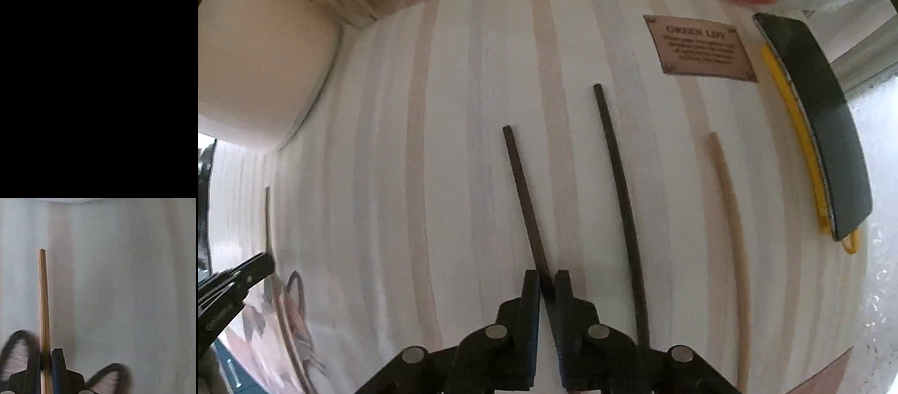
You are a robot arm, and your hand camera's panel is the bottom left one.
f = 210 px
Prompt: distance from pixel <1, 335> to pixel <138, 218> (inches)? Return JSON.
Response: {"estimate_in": 5.5}

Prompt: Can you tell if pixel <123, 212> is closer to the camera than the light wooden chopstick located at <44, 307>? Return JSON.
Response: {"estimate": false}

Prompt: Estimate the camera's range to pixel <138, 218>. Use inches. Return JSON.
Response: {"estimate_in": 6.6}

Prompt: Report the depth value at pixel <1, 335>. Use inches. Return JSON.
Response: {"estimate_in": 5.2}

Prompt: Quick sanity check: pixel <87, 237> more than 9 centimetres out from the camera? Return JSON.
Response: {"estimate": true}

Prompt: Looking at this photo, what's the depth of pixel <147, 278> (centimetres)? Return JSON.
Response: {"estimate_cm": 16.4}

